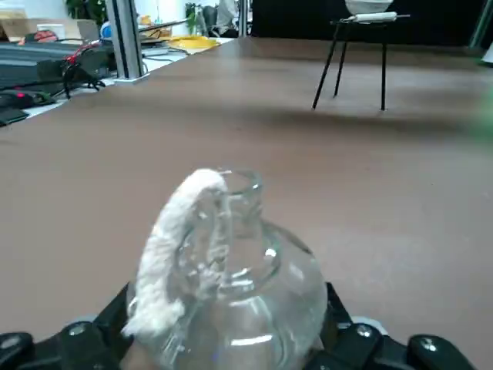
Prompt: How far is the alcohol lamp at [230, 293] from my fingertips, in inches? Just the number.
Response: 1.9

